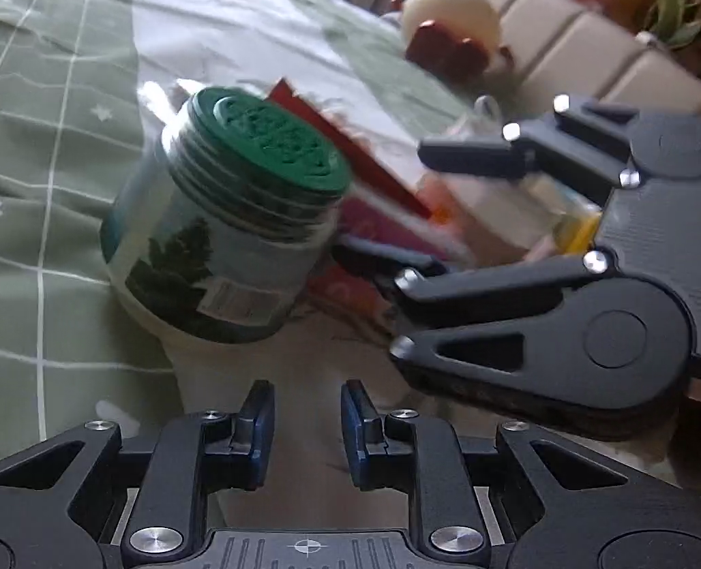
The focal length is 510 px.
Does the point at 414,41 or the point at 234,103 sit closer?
the point at 234,103

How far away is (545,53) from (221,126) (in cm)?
104.4

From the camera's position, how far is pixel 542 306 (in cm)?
14.2

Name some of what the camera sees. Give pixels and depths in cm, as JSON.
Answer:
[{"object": "green-lidded jar", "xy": [230, 221], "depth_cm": 15.6}]

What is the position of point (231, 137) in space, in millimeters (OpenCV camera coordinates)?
(-37, -46, 152)

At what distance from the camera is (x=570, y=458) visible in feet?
0.279

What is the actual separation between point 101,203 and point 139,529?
0.594ft

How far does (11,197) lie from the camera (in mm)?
178

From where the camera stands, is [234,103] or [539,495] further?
[234,103]

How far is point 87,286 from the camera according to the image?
0.575 ft

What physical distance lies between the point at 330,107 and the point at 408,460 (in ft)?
1.383

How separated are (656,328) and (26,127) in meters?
0.271

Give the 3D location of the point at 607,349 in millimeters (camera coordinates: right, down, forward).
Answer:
(64, 16, 115)

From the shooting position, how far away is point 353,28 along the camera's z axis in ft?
2.919

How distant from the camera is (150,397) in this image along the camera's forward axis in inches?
6.20

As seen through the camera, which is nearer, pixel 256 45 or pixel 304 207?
pixel 304 207

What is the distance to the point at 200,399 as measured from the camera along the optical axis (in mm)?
168

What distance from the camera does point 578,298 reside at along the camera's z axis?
0.426ft
